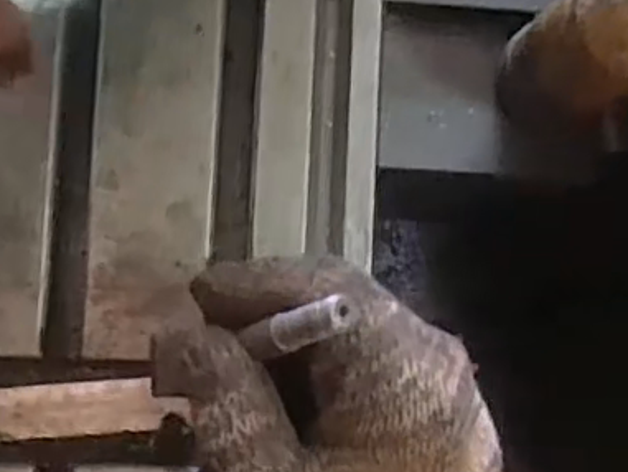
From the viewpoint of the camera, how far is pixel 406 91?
58.5cm

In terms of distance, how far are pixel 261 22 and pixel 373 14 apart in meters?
0.047

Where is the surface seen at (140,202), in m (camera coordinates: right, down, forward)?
(-0.070, -0.014, 0.374)

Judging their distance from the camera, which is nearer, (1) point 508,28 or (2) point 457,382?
(2) point 457,382

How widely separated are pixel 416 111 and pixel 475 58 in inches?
1.93

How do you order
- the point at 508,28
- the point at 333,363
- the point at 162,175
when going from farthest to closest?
the point at 508,28 > the point at 162,175 > the point at 333,363

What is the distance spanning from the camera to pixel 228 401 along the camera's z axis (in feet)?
0.985

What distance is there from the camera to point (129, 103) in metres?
0.374

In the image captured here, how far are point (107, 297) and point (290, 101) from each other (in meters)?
0.110

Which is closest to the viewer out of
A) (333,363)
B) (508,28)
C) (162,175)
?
(333,363)

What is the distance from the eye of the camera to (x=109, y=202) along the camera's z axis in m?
0.372

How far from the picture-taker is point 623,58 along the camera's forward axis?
0.445m

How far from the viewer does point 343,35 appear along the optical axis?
0.388 m

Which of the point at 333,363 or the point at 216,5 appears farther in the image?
the point at 216,5

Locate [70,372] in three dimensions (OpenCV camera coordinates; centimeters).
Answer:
(-10.5, 5.8, 39.4)

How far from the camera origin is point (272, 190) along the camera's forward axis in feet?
1.241

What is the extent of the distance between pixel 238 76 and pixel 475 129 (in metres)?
0.245

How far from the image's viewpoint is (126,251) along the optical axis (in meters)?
0.372

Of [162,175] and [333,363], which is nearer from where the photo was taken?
[333,363]

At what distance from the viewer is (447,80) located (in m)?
0.584

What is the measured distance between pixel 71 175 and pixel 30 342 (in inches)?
2.78

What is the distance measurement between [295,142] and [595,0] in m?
0.170

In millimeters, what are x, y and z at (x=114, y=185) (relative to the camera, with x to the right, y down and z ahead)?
(-81, -20, 372)
